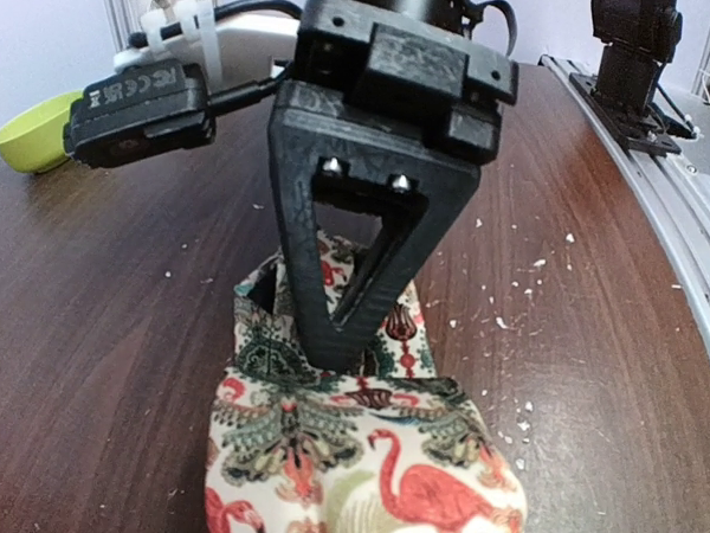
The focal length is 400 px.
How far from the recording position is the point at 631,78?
0.293m

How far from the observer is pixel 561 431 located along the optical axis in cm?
12.2

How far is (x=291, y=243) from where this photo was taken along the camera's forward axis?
111 millimetres

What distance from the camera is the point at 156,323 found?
166mm

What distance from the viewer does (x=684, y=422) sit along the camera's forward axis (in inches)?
4.52

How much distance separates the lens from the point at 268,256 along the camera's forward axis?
196mm

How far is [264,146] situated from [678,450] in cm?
30.8

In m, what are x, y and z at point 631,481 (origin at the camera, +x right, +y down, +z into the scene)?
(0.098, 0.076, 0.103)

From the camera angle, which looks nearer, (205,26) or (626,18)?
(205,26)

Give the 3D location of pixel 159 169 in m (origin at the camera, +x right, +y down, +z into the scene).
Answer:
(-0.148, -0.073, 0.272)

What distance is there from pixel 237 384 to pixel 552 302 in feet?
0.468

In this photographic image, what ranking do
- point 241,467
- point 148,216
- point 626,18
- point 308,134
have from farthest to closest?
point 626,18 > point 148,216 > point 308,134 > point 241,467

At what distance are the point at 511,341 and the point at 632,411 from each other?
59mm

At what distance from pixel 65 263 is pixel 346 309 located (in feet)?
0.628

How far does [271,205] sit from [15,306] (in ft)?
0.560

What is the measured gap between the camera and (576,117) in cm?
32.6

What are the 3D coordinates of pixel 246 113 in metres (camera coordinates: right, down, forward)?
(-0.100, -0.141, 0.339)

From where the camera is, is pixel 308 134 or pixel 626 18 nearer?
pixel 308 134

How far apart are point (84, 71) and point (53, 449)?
668 millimetres

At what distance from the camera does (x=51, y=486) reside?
10.8 cm

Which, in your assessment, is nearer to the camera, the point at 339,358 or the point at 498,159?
the point at 339,358

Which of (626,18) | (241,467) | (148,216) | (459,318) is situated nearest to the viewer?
(241,467)

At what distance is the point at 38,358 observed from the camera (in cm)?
15.1
